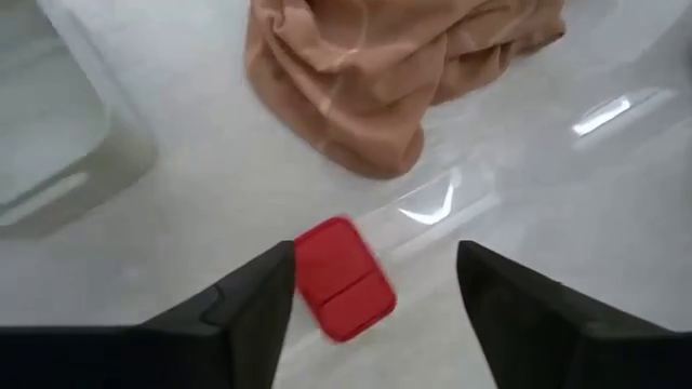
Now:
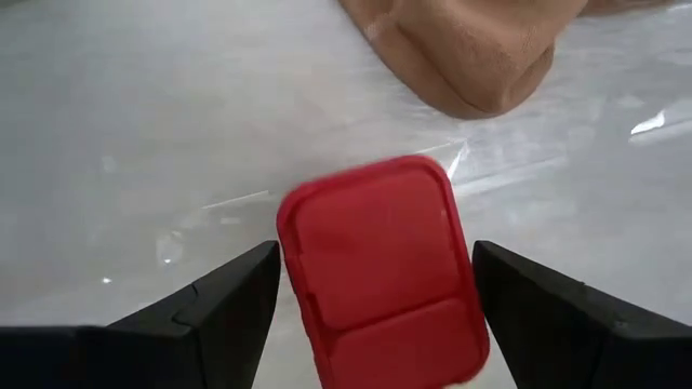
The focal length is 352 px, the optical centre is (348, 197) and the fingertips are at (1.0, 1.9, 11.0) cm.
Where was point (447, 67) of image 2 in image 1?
[364, 157]
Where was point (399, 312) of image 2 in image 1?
[350, 285]
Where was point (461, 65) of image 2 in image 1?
[371, 154]
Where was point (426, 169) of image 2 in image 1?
[343, 221]
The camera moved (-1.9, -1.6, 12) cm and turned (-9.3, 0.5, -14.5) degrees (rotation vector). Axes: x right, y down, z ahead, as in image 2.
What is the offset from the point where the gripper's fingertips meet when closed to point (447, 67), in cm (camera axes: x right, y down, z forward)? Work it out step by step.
In image 1: (364, 157)
Lens distortion: small
Corrected for the turn = (364, 157) rotated by (9.3, -0.5, 14.5) degrees = (379, 103)
Parallax in x = 379 − 447 = -68 px
Pixels from centre = 379 − 348 = 31 px
Depth = (focal length × move right − pixels from centre × move ahead) ÷ parallax = (352 × (-1.9) − 31 × 12) ÷ (-68) = (-668.8 − 372) ÷ (-68) = -1040.8 ÷ (-68) = 15.3 cm
Right of the camera = (x − centre x) × depth ÷ focal length = (447 − 348) × 15.3 ÷ 352 = 4.3 cm
Down from the camera = (y − centre y) × depth ÷ focal length = (67 − 197) × 15.3 ÷ 352 = -5.7 cm
From the fingertips = (right, down, depth) − fingertips = (4.3, -5.7, 15.3) − (1.0, 1.9, 11.0) = (3.3, -7.6, 4.3) cm
Would the fingertips close on that exact spot? no
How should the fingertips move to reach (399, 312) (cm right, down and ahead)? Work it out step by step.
In image 1: (350, 285)
Lens distortion: small
Corrected for the turn = (350, 285) rotated by (9.3, -0.5, 14.5) degrees = (333, 224)
Parallax in y = 224 − 312 = -88 px
Pixels from centre = 224 − 197 = 27 px
Depth = (focal length × move down − pixels from centre × move ahead) ÷ parallax = (352 × (-1.6) − 27 × 12) ÷ (-88) = (-563.2 − 324) ÷ (-88) = -887.2 ÷ (-88) = 10.1 cm
Right of the camera = (x − centre x) × depth ÷ focal length = (399 − 348) × 10.1 ÷ 352 = 1.5 cm
Down from the camera = (y − centre y) × depth ÷ focal length = (312 − 197) × 10.1 ÷ 352 = 3.3 cm
From the fingertips = (right, down, depth) − fingertips = (1.5, 3.3, 10.1) − (1.0, 1.9, 11.0) = (0.5, 1.4, -0.9) cm
Would the fingertips close on that exact spot? maybe
